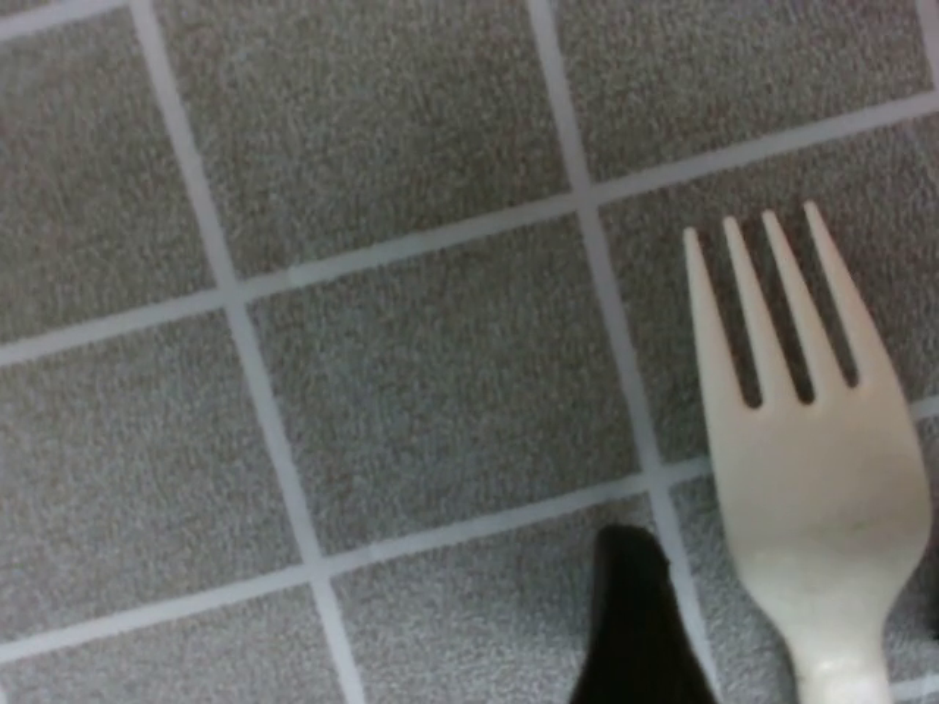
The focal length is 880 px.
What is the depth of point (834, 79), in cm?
12.4
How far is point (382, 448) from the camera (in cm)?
13.0
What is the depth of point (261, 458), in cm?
13.0
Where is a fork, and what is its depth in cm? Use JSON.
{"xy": [823, 484], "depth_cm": 11.8}
